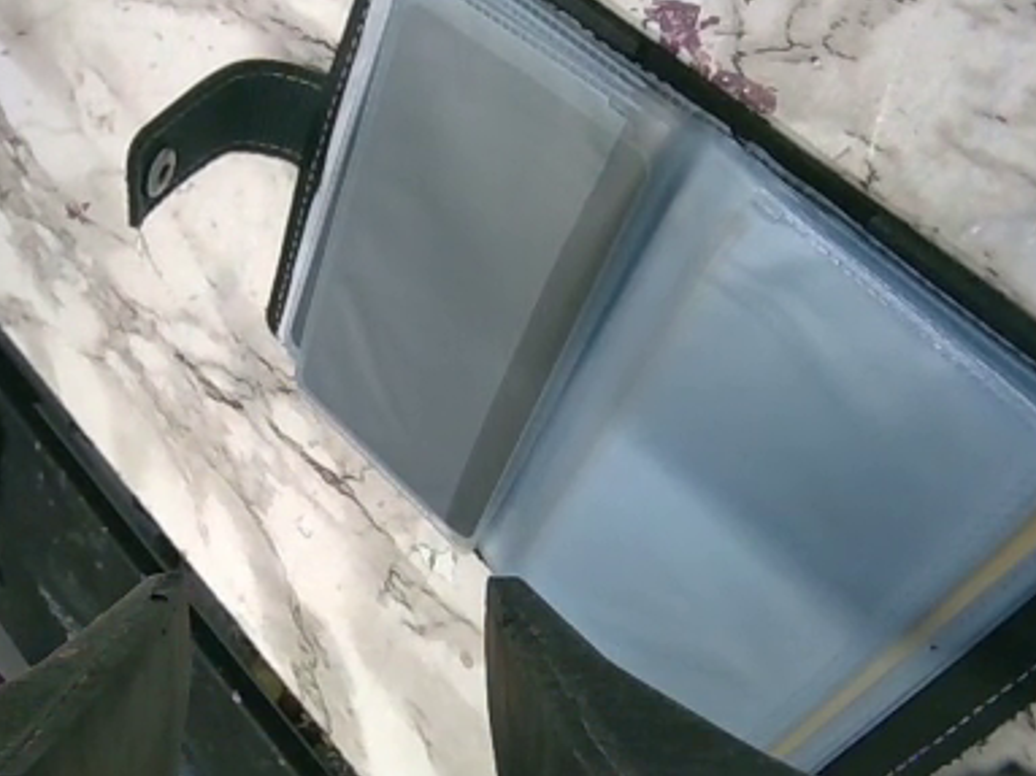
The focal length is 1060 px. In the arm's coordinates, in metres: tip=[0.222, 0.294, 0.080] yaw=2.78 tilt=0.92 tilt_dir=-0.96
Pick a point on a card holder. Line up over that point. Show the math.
Card holder: at (820, 490)
Going straight down, the gripper lands at: (579, 481)
Error right in the image ~ 0.042 m
Error up in the image ~ 0.013 m
Image right, in the arm's axes = (cos(yaw), sin(yaw)) = (cos(2.78), sin(2.78)) = (-0.935, 0.354)
Image up, in the arm's axes = (-sin(yaw), cos(yaw)) = (-0.354, -0.935)
Move = error right * image right + error up * image up = 0.042 * (-0.935, 0.354) + 0.013 * (-0.354, -0.935) = (-0.044, 0.003) m
Goal = tip + move = (0.222, 0.294) + (-0.044, 0.003) = (0.178, 0.297) m
Distance to move = sqrt((-0.044)**2 + 0.003**2) = 0.044 m
Lined up already (within 0.02 m)? 0.044 >= 0.02, so no
